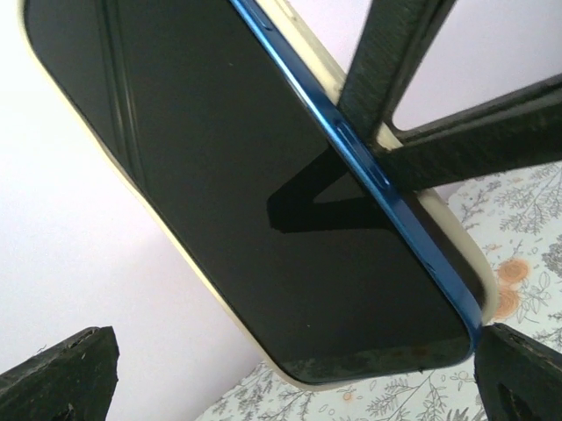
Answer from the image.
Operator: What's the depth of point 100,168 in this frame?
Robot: 0.365 m
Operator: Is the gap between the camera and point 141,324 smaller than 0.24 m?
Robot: No
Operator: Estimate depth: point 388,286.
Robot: 0.087 m
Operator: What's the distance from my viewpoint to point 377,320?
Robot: 0.093 m
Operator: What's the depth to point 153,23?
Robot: 0.089 m
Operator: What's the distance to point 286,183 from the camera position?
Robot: 0.090 m
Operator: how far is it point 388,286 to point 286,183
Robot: 0.034 m
